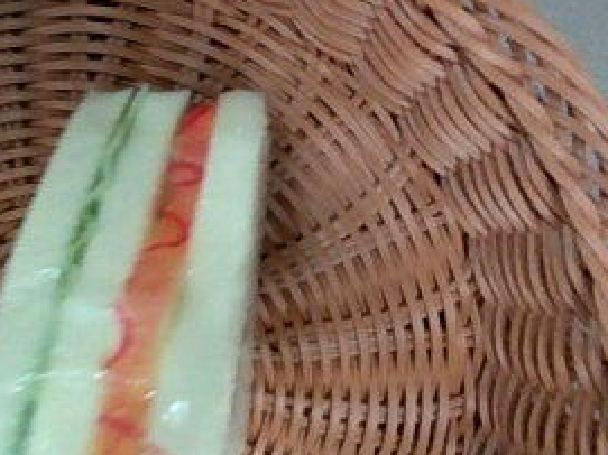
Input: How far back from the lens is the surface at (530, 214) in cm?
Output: 19.6 cm
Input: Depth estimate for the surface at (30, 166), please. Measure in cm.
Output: 22.5 cm
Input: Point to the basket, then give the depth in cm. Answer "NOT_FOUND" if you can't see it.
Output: (456, 162), 21.1 cm
